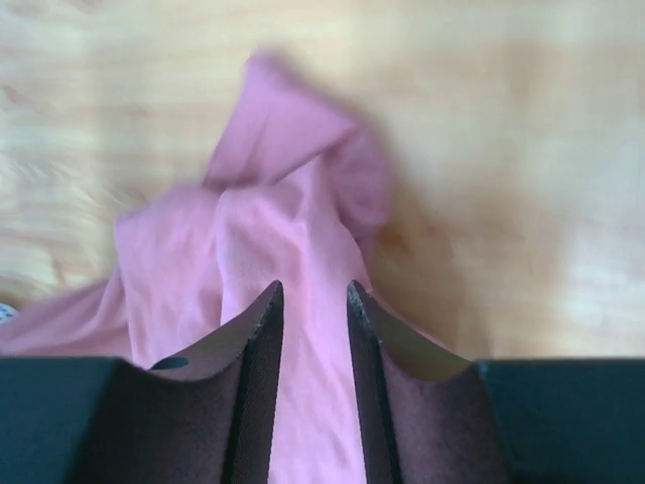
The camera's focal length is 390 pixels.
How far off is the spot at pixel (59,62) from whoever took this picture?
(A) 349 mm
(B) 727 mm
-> (A)
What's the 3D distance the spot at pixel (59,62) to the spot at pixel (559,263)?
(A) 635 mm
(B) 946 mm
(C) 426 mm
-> (C)
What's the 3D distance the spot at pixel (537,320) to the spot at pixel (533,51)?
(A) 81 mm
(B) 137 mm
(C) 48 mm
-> (B)
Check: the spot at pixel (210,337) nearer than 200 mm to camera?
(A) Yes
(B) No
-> (A)
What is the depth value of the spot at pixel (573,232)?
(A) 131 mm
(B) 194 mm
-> (B)
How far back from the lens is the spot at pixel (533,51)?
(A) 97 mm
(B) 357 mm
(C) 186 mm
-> (C)
